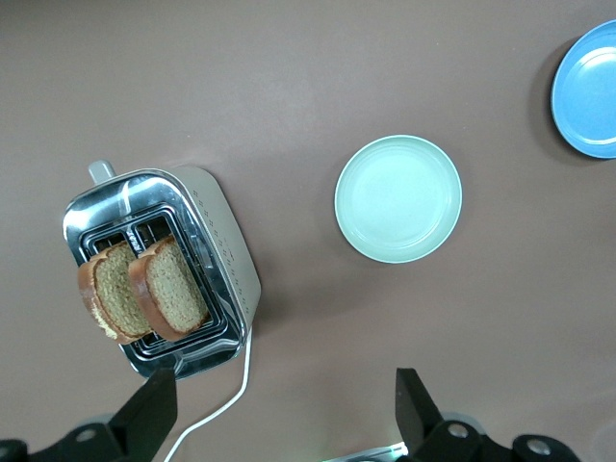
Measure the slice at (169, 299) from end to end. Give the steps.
True size ≈ 10.1 cm
Edges: (147, 250), (186, 334)
Size in the image = √((186 − 147)² + (334 − 250)²) = 93 px
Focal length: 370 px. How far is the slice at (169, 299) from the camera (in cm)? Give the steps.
Distance from the camera = focal length × true size / size in the image = 370 × 10.1 / 93 = 40.2 cm
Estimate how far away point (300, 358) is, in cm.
64.9
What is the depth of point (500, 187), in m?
0.598
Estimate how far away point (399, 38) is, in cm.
54.9
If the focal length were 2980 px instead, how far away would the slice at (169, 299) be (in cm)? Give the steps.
Distance from the camera = focal length × true size / size in the image = 2980 × 10.1 / 93 = 323.6 cm
